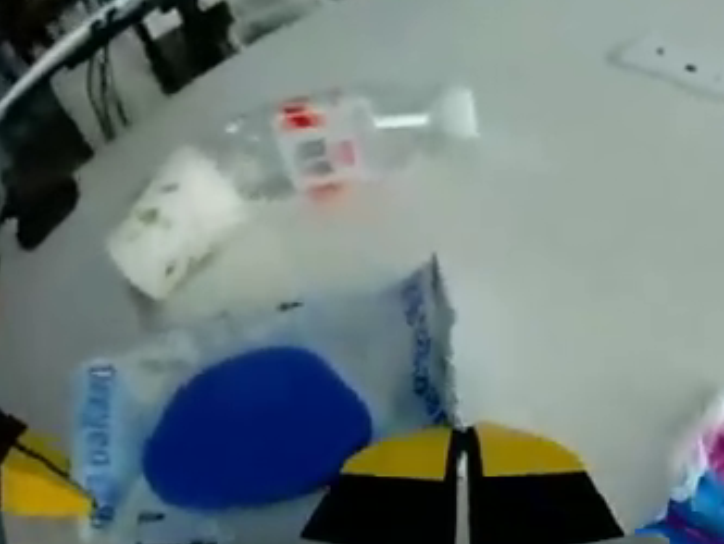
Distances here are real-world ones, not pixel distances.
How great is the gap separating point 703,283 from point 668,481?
0.090 metres

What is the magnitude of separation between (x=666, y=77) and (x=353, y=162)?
229 millimetres

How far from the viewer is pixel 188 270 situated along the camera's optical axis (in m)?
0.276

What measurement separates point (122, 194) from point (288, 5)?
4.352ft

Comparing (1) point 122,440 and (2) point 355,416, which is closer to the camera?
(2) point 355,416

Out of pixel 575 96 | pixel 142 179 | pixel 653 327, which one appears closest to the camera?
pixel 653 327

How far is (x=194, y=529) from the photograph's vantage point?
6.33 inches

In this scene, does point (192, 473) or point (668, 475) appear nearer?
point (668, 475)

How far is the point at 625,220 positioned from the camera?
0.196m

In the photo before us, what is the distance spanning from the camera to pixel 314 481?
0.160 meters

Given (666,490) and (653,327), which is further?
(653,327)

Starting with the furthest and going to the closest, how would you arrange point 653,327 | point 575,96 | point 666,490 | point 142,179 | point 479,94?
1. point 142,179
2. point 479,94
3. point 575,96
4. point 653,327
5. point 666,490

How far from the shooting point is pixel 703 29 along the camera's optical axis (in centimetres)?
27.6

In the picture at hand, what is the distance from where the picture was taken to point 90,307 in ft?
0.998

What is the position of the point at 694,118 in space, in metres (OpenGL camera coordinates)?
(0.203, 0.092, -0.219)

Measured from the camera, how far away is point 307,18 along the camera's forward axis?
56.7 centimetres

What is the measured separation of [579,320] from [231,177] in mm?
208

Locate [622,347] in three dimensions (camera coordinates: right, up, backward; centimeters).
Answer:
(10.1, -3.2, -16.0)

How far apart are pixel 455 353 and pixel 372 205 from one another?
0.361ft

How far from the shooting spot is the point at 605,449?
0.140 meters

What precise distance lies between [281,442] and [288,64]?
0.415 metres

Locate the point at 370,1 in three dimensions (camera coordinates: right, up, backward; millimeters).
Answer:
(-1, 358, -540)

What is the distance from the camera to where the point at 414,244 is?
0.234 meters
